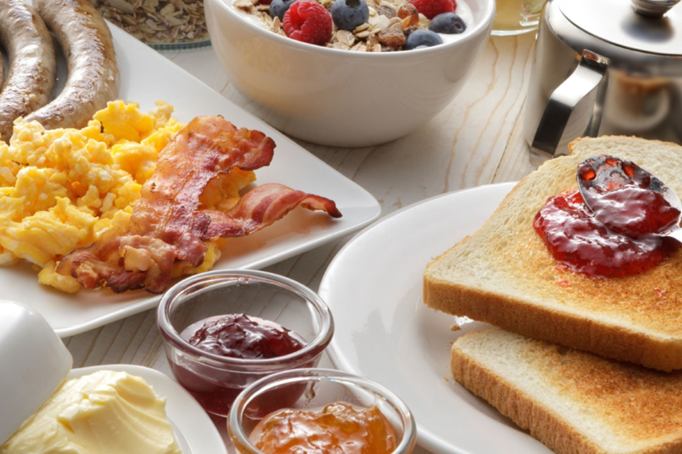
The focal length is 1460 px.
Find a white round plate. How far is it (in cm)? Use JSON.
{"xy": [426, 334], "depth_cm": 58.7}
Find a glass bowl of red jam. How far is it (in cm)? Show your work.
Location: (239, 332)
Edge pixels: (165, 347), (329, 314)
Size in pixels = √((329 - 165)² + (347 - 314)²) = 167 px
True size ≈ 6.1 cm
Depth = focal length · true size / size in pixels = 1460 · 6.1 / 167 = 53.3 cm
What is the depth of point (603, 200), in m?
0.61
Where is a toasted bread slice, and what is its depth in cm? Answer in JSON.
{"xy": [619, 303], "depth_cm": 58.2}
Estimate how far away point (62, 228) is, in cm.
56.9
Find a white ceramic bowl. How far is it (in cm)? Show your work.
Location: (340, 75)
Edge pixels: (207, 17), (471, 64)
Size in pixels = √((471 - 207)² + (64 - 17)²) = 268 px
True size ≈ 12.7 cm
Depth = focal length · true size / size in pixels = 1460 · 12.7 / 268 = 69.2 cm
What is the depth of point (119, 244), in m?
0.57
